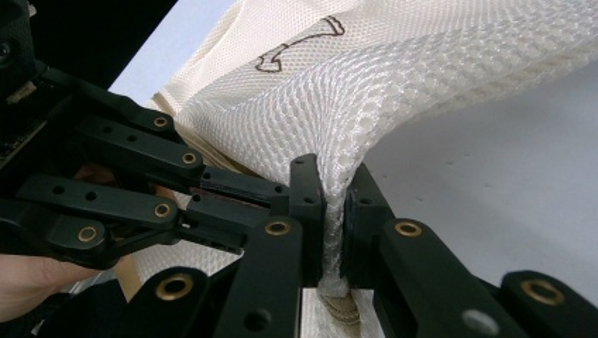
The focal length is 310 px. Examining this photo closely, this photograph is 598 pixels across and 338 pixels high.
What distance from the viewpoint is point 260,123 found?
134mm

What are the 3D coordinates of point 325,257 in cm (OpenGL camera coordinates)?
(0.8, -2.5, -8.8)

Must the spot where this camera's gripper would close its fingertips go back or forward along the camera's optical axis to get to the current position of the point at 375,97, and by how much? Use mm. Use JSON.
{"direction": "back", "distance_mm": 21}

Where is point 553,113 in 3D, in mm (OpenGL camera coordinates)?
(134, 29, -160)

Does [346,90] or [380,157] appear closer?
[346,90]

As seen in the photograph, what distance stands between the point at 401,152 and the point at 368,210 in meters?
0.13

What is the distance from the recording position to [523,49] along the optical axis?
92mm

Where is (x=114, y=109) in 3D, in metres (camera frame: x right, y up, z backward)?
(-0.074, 0.024, -0.123)

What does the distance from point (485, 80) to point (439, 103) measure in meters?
0.02

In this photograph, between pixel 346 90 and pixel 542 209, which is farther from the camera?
pixel 542 209

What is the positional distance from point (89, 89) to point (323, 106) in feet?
0.32

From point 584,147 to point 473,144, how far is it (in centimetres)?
4.7

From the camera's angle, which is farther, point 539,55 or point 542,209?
point 542,209

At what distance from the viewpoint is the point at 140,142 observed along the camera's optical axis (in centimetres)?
11.8

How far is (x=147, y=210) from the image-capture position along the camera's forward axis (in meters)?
0.10

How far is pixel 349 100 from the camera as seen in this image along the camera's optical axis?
96 mm

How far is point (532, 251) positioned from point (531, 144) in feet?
0.18

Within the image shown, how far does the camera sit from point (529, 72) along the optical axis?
3.78 inches

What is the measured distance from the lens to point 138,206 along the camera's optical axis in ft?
0.34

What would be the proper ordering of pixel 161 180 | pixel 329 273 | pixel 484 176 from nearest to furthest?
pixel 329 273 → pixel 161 180 → pixel 484 176

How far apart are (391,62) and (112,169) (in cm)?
11.8

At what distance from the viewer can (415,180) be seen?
182 mm

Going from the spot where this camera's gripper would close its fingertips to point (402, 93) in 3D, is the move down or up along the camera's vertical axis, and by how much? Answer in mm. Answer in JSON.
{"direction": "up", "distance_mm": 29}

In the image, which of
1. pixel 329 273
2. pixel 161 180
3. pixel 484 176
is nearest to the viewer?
pixel 329 273

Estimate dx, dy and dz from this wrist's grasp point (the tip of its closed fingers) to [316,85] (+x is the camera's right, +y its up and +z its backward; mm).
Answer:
(-2, 38, -2)

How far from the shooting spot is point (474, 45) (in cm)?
9.2

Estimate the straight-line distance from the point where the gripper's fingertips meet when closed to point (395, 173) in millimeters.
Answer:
92
